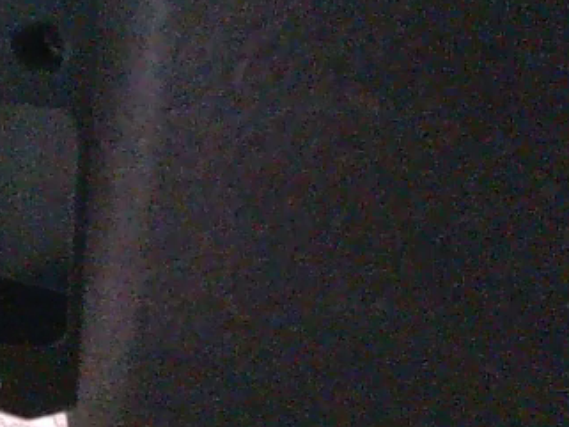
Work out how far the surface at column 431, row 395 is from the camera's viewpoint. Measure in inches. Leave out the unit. 1.6
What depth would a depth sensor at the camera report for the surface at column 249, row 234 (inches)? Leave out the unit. 1.5
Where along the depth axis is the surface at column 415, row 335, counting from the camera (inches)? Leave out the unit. 1.5
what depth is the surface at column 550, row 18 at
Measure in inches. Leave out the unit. 1.3
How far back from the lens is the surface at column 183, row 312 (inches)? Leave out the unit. 1.6
